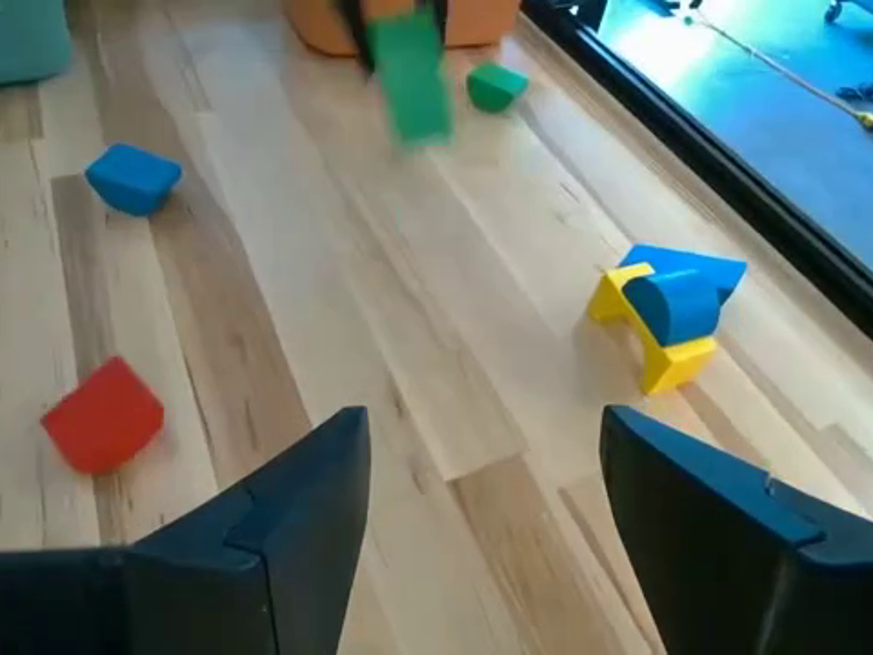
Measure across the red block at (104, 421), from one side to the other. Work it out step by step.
Real span ≈ 3.3 cm
Opposite edges: (77, 389), (133, 454)
Span in pixels = √((133 - 77)² + (454 - 389)²) = 86 px
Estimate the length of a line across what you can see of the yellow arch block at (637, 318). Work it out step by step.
Real span ≈ 6.7 cm
Opposite edges: (602, 277), (691, 379)
Span in pixels = √((691 - 602)² + (379 - 277)²) = 135 px
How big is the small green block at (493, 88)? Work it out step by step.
Real span ≈ 3.8 cm
Opposite edges: (468, 77), (516, 99)
Span in pixels = √((516 - 468)² + (99 - 77)²) = 53 px
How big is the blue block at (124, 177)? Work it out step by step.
Real span ≈ 4.2 cm
Opposite edges: (91, 164), (167, 194)
Span in pixels = √((167 - 91)² + (194 - 164)²) = 82 px
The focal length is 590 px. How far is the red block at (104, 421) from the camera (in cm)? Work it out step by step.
Depth = focal length · real span / span in pixels = 590 · 3.3 / 86 = 22.6 cm
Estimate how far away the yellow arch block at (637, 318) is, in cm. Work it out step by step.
Depth = focal length · real span / span in pixels = 590 · 6.7 / 135 = 29.3 cm
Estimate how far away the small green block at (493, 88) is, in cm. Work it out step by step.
Depth = focal length · real span / span in pixels = 590 · 3.8 / 53 = 42.3 cm
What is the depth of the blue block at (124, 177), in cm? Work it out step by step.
Depth = focal length · real span / span in pixels = 590 · 4.2 / 82 = 30.2 cm
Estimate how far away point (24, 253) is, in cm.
29.6
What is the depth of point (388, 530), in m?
0.237
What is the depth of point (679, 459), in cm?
8.1
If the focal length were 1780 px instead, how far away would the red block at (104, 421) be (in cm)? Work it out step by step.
Depth = focal length · real span / span in pixels = 1780 · 3.3 / 86 = 68.3 cm
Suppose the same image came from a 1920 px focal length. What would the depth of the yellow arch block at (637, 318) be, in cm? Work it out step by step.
Depth = focal length · real span / span in pixels = 1920 · 6.7 / 135 = 95.3 cm
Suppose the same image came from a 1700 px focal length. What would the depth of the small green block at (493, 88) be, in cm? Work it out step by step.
Depth = focal length · real span / span in pixels = 1700 · 3.8 / 53 = 121.9 cm
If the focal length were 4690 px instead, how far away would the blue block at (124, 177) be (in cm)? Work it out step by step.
Depth = focal length · real span / span in pixels = 4690 · 4.2 / 82 = 240.2 cm
